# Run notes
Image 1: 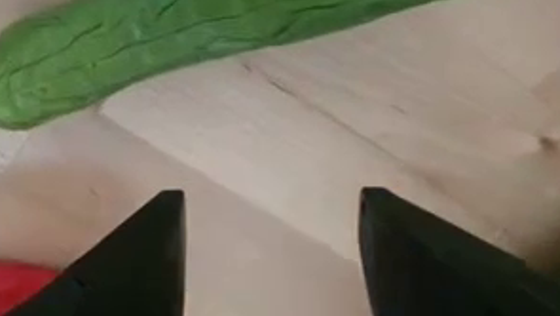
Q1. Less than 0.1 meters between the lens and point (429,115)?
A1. No.

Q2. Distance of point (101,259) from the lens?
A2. About 0.074 meters.

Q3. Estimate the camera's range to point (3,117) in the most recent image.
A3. About 0.162 meters.

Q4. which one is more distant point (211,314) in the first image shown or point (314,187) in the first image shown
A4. Point (211,314) in the first image shown.

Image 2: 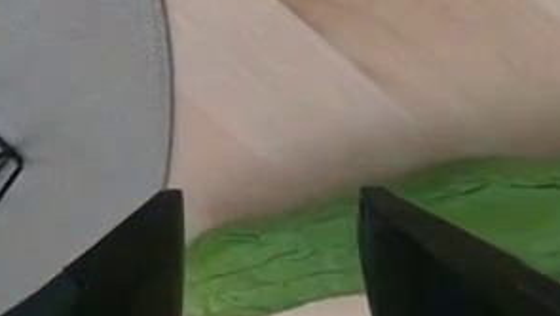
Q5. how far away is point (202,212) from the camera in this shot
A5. About 0.228 meters.

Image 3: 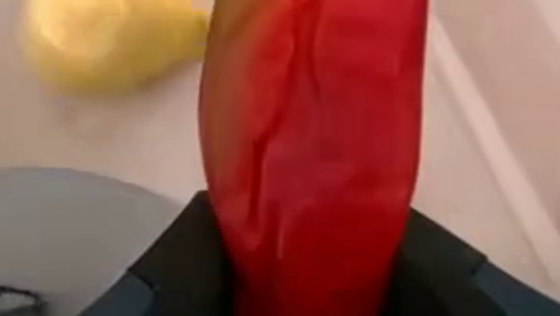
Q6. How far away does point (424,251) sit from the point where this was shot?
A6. About 0.080 meters.

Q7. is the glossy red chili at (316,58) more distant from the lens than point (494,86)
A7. No.

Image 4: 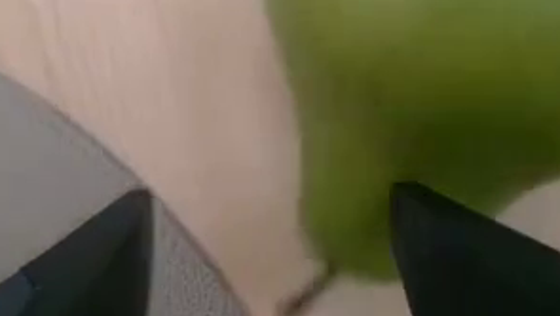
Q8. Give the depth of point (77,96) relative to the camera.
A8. About 0.169 meters.

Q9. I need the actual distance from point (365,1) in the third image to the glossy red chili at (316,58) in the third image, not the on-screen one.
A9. About 0.009 meters.

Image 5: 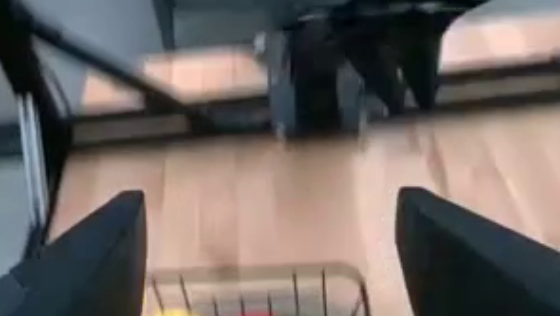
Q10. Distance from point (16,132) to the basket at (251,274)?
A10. About 0.435 meters.

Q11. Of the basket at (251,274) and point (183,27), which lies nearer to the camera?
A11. The basket at (251,274).

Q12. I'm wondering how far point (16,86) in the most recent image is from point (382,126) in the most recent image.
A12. About 0.494 meters.

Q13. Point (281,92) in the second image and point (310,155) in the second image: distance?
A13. About 0.024 meters.

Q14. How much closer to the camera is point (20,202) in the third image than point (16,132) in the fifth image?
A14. 0.562 meters.

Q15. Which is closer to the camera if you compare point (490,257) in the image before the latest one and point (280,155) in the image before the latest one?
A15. Point (490,257) in the image before the latest one.

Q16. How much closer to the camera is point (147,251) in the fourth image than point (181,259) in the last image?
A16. 0.635 meters.

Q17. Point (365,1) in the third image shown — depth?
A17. About 0.073 meters.

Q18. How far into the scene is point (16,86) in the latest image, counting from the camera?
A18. About 0.751 meters.

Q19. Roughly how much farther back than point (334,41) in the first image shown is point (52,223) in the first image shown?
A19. About 0.041 meters.

